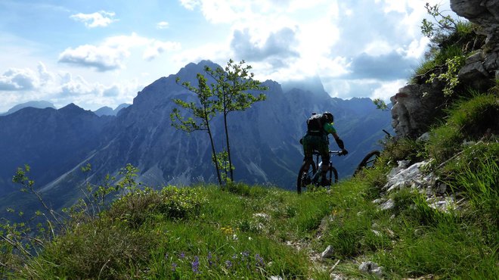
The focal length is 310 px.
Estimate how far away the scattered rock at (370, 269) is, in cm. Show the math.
Endpoints: (359, 265), (383, 272)
Physical size: about 32.8 cm
Size in the image = sqrt((383 - 359)^2 + (272 - 265)^2) = 25 px
Depth = focal length * physical size / size in the image = 310 * 32.8 / 25 = 406.7 cm
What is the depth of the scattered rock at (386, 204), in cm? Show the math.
Endpoints: (381, 209), (394, 201)
Physical size: about 29.2 cm
Size in the image = sqrt((394 - 381)^2 + (209 - 201)^2) = 15 px
Depth = focal length * physical size / size in the image = 310 * 29.2 / 15 = 603.5 cm
